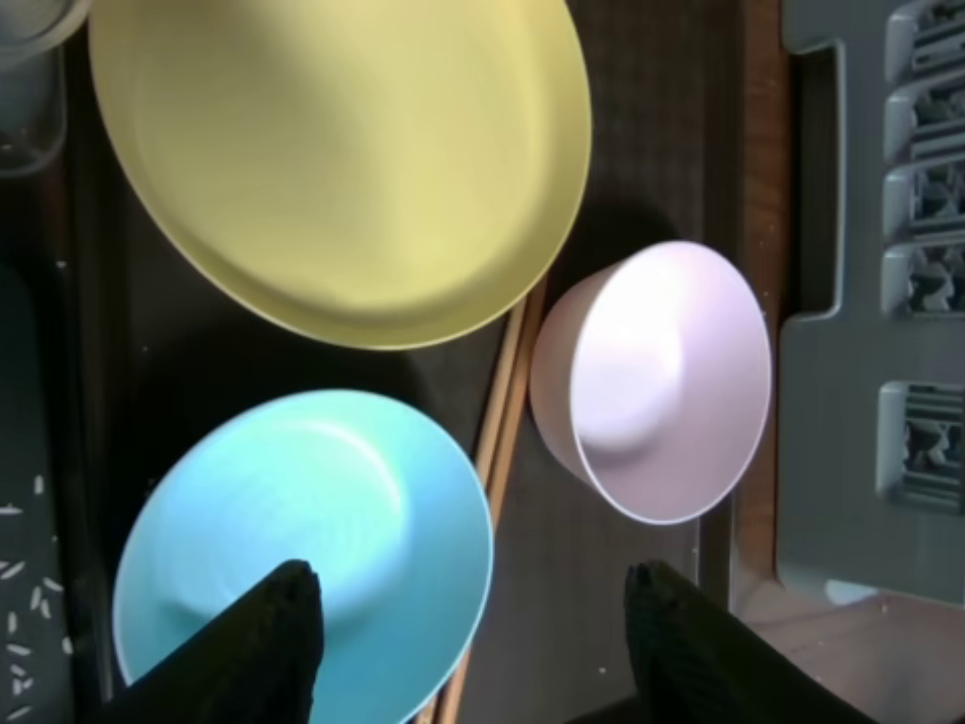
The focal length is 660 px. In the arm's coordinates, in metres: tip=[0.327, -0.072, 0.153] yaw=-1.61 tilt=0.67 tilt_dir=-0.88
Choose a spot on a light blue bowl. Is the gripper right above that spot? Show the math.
Light blue bowl: at (332, 483)
Going straight down, the gripper lands at: (238, 446)
Offset right in the image ≈ 0.036 m
Offset up in the image ≈ -0.017 m
Image right, in the arm's axes = (cos(yaw), sin(yaw)) = (cos(-1.61), sin(-1.61)) = (-0.039, -0.999)
Image up, in the arm's axes = (-sin(yaw), cos(yaw)) = (0.999, -0.039)
Move = offset right × image right + offset up × image up = 0.036 × (-0.039, -0.999) + (-0.017) × (0.999, -0.039) = (-0.018, -0.035) m
New position = tip + move = (0.327, -0.072) + (-0.018, -0.035) = (0.309, -0.107) m
Distance to move = √((-0.018)² + (-0.035)²) = 0.039 m
Lined up (within 0.02 m)? 0.039 ≥ 0.02, so no
